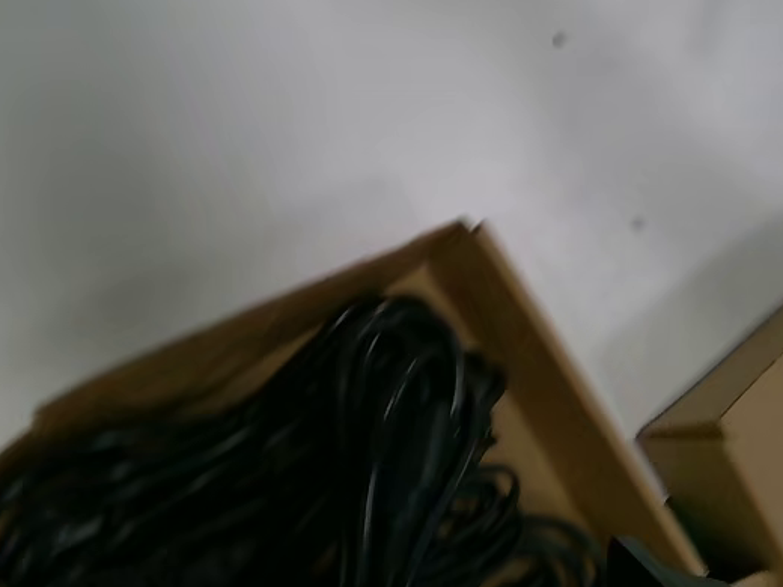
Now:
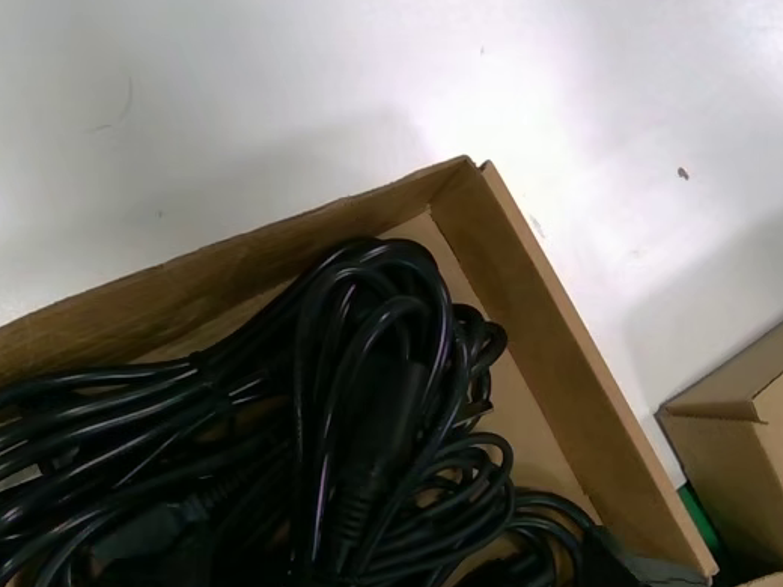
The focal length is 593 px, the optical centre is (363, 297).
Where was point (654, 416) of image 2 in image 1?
[636, 439]
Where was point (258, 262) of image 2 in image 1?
[284, 322]
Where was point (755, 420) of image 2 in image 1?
[724, 438]
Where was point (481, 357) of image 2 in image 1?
[488, 396]
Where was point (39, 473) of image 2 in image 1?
[100, 530]
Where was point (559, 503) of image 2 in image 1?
[563, 526]
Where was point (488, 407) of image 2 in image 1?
[492, 441]
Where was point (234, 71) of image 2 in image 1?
[242, 148]
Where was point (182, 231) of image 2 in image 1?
[205, 296]
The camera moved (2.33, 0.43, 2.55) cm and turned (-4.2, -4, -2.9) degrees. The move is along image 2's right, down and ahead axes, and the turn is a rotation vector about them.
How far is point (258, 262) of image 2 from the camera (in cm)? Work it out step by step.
Match in image 1: (284, 322)
Lens distortion: small
Corrected for the turn = (284, 322) rotated by (4.2, 4, 2.9) degrees = (326, 276)
Disparity in x = 326 − 258 = 68 px
Pixels from centre = 326 − 363 = -37 px
Depth = (focal length × move right − pixels from centre × move ahead) ÷ disparity = (593 × 2.33 − (-37) × 2.55) ÷ 68 = (1381.69 − (-94.35)) ÷ 68 = 1476.04 ÷ 68 = 21.7 cm
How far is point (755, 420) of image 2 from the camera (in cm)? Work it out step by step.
Match in image 1: (724, 438)
Lens distortion: small
Corrected for the turn = (724, 438) rotated by (4.2, 4, 2.9) degrees = (770, 418)
Disparity in x = 770 − 755 = 15 px
Pixels from centre = 770 − 363 = 407 px
Depth = (focal length × move right − pixels from centre × move ahead) ÷ disparity = (593 × 2.33 − 407 × 2.55) ÷ 15 = (1381.69 − 1037.85) ÷ 15 = 343.84 ÷ 15 = 22.9 cm
